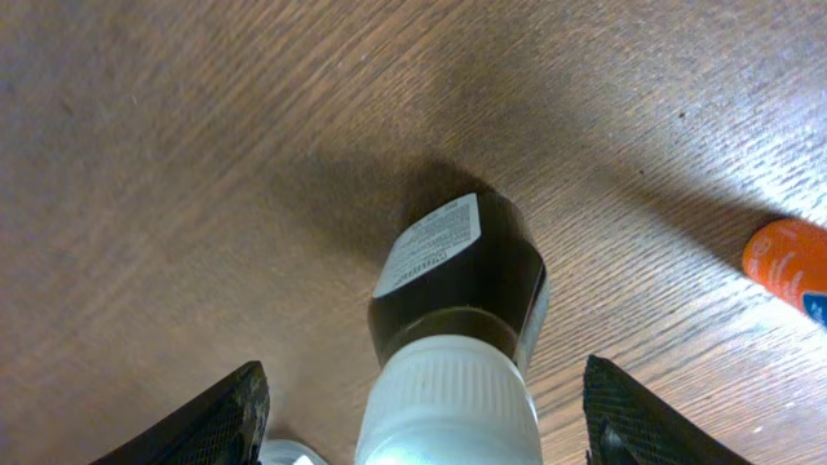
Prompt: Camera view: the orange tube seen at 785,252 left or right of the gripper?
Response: The side of the gripper that the orange tube seen at 785,252 is on is the right.

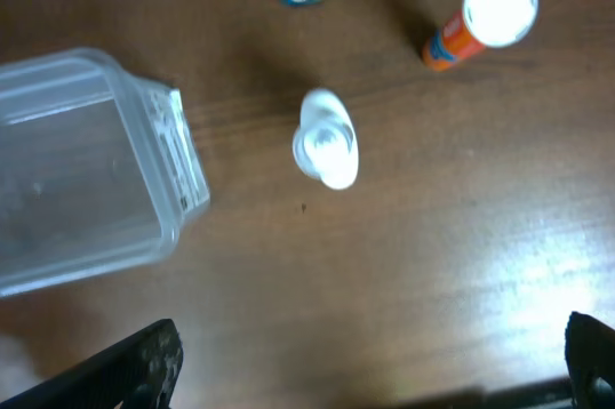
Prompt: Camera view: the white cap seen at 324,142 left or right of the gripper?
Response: The side of the gripper that the white cap seen at 324,142 is on is the left.

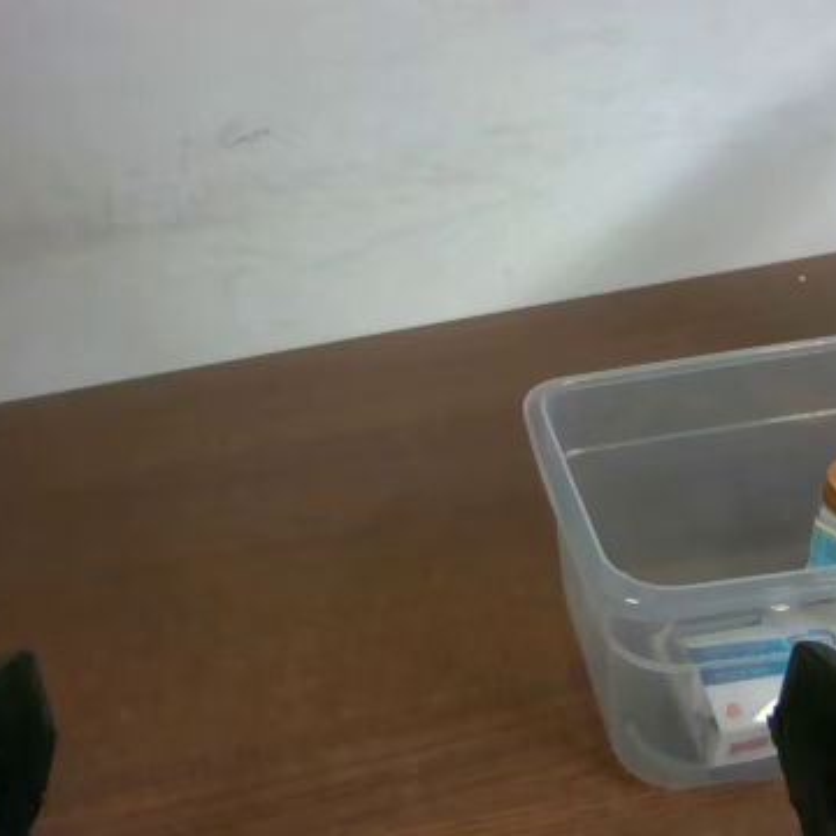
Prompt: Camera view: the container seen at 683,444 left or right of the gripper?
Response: The side of the gripper that the container seen at 683,444 is on is the right.

